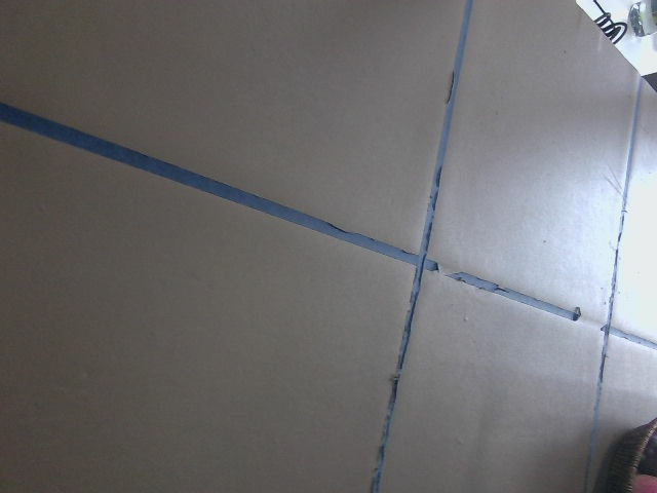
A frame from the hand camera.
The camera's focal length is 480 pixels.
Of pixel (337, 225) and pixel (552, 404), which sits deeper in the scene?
pixel (552, 404)

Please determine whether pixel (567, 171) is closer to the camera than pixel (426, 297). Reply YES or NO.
NO

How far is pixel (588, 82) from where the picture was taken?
roughly 641 mm

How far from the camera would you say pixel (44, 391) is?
roughly 271 mm

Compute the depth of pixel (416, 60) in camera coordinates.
roughly 448 mm

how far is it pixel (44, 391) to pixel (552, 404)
roughly 552 mm

